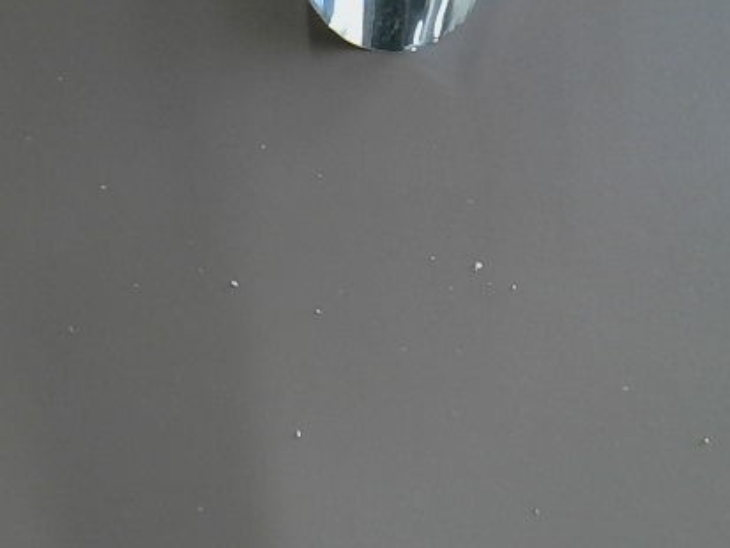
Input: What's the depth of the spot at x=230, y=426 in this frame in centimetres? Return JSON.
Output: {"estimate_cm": 34.5}
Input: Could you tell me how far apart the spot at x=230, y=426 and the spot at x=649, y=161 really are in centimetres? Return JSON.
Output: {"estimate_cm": 20.8}
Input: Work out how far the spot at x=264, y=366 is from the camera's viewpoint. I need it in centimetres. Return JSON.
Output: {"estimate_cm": 34.5}
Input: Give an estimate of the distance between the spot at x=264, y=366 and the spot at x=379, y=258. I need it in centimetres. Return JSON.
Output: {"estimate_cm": 6.7}
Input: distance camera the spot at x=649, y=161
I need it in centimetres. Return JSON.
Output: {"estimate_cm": 34.5}
